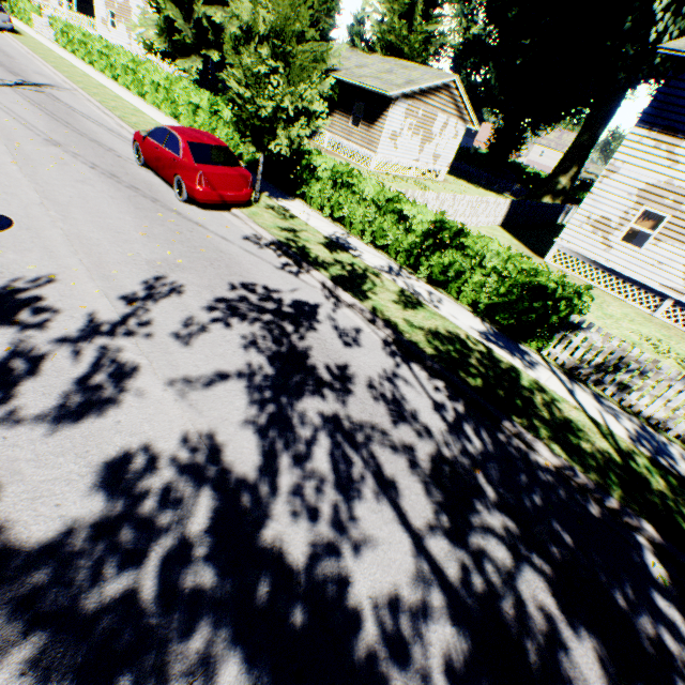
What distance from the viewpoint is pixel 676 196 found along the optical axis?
1338 centimetres

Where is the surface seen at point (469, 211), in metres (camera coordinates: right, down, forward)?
(6.38, -6.60, 17.23)

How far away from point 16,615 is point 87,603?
0.45m

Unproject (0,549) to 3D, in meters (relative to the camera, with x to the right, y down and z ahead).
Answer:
(-2.87, 1.74, 2.88)

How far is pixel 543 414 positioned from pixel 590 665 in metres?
3.82

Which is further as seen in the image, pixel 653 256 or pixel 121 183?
pixel 653 256

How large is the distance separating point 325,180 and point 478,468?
34.7 ft

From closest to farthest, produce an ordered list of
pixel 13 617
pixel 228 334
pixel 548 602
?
1. pixel 13 617
2. pixel 548 602
3. pixel 228 334

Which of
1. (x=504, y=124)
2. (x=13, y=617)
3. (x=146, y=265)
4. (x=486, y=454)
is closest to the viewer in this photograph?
(x=13, y=617)

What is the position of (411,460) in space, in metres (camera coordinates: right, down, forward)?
(0.98, 1.69, 4.89)

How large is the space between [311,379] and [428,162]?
27807 mm

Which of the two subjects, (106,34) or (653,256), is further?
(106,34)

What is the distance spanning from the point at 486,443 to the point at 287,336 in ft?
12.7

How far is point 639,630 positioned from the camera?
154 inches

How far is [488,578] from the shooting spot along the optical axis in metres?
3.88

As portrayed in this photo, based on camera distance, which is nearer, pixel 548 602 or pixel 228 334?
pixel 548 602

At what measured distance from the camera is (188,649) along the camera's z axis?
2.74m

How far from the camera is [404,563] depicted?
12.3 feet

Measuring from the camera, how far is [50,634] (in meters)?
2.58

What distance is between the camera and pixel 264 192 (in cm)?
1266

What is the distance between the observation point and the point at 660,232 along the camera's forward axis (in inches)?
548

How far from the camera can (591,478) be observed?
550 cm

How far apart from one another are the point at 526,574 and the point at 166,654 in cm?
381
